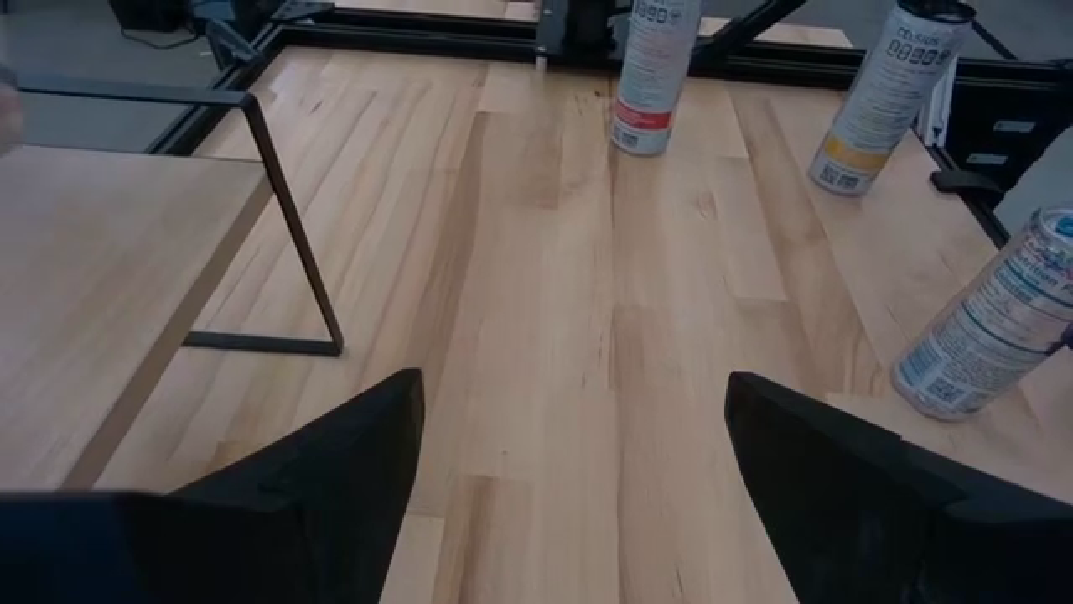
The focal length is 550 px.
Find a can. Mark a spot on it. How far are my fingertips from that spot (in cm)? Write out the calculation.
Where the fingertips would meet: at (590, 402), depth ≈ 11.0 cm
Can: at (926, 27), depth ≈ 39.1 cm
Forward = object depth − fingertip depth = 39.1 − 11.0 = 28.1 cm
Right of the fingertips ≈ 27.1 cm
Down from the fingertips ≈ -22.3 cm
Total distance = √(forward² + right² + down²) = √(28.1² + 27.1² + (-22.3)²) = 45.0 cm
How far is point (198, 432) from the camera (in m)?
0.32
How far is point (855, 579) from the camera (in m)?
0.07
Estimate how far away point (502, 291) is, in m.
0.40
